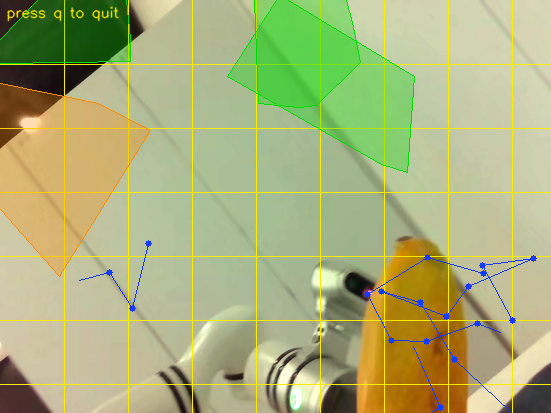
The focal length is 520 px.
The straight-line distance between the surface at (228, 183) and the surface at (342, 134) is 33 cm.
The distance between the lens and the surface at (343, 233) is 139 cm.
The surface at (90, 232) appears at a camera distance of 144 cm.
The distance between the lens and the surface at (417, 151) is 100 cm.
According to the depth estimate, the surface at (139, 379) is 144 cm from the camera.
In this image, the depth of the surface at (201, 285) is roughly 142 cm.
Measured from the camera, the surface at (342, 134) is 136 cm away.
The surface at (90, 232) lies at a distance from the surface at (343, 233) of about 69 cm.
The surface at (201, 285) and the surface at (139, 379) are 31 cm apart.
